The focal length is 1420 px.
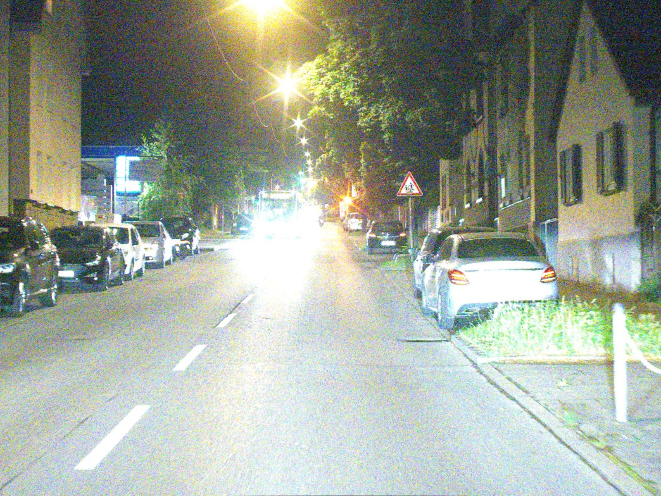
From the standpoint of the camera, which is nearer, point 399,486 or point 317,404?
point 399,486

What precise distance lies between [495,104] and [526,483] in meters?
44.2

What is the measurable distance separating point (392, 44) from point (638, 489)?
33918mm

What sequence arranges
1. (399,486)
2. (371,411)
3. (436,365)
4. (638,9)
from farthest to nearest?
(638,9)
(436,365)
(371,411)
(399,486)

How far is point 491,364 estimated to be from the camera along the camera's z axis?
1563cm

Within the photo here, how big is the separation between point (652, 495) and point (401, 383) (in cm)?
626

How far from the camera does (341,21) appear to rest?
1659 inches

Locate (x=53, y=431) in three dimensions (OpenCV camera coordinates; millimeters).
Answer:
(-2099, 1380, 10749)

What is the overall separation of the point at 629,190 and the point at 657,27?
361 centimetres

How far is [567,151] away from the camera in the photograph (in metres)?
38.7

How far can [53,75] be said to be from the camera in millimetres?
45238

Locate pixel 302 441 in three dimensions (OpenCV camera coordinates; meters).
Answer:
(-0.20, 1.39, 10.26)

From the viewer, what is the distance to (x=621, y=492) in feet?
27.3

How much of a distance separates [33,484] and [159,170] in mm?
57931

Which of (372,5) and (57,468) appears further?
(372,5)

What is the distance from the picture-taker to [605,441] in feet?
33.0

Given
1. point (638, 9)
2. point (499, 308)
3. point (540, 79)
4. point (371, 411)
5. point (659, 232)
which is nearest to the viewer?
point (371, 411)

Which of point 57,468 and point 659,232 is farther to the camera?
point 659,232

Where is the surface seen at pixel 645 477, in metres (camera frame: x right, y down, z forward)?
(1.94, 1.40, 8.70)

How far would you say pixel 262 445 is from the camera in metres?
10.0

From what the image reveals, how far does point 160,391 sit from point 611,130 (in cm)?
1893

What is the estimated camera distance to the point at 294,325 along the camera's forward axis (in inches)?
858

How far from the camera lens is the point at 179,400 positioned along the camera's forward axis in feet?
41.4
